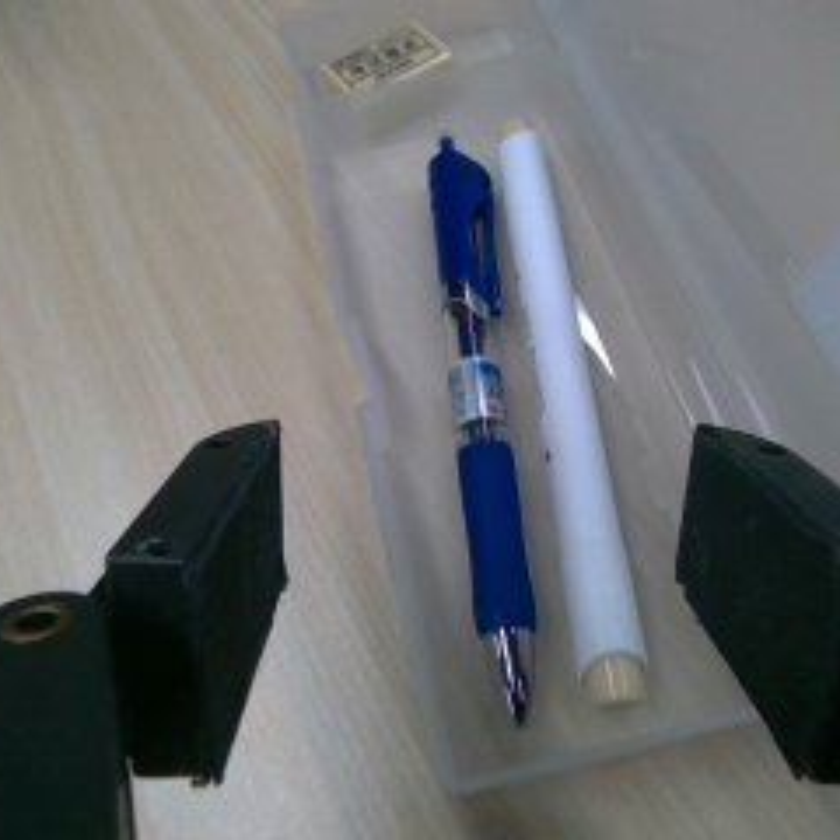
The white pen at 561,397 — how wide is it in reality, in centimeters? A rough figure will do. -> 1 centimeter.
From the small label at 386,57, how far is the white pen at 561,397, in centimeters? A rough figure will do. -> 12 centimeters.
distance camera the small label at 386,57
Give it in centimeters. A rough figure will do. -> 22 centimeters.
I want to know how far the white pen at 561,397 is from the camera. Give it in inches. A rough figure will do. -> 6 inches.
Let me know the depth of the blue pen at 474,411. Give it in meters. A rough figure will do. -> 0.16 meters.
